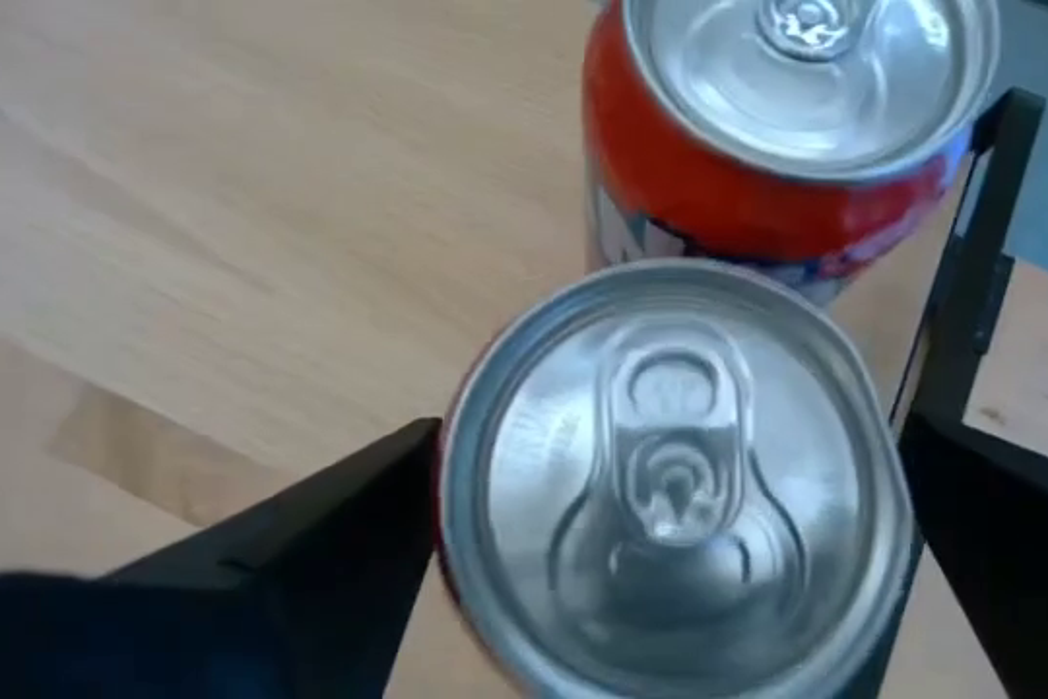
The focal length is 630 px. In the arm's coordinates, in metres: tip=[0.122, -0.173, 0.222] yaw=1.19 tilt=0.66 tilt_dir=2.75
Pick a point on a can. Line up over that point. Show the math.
Can: pixel (678, 513)
Going straight down, the gripper lands at: (676, 458)
Gap right in the image: about -0.002 m
Gap up in the image: about -0.011 m
Image right, in the arm's axes = (cos(yaw), sin(yaw)) = (cos(1.19), sin(1.19)) = (0.372, 0.928)
Image up, in the arm's axes = (-sin(yaw), cos(yaw)) = (-0.928, 0.372)
Move = gap right * image right + gap up * image up = -0.002 * (0.372, 0.928) + (-0.011) * (-0.928, 0.372) = (0.009, -0.006) m
Target = tip + move = (0.122, -0.173) + (0.009, -0.006) = (0.131, -0.179) m
Length of the move = sqrt(0.009^2 + (-0.006)^2) = 0.011 m
Lined up before the move (within 0.02 m)? 0.011 < 0.02, so yes
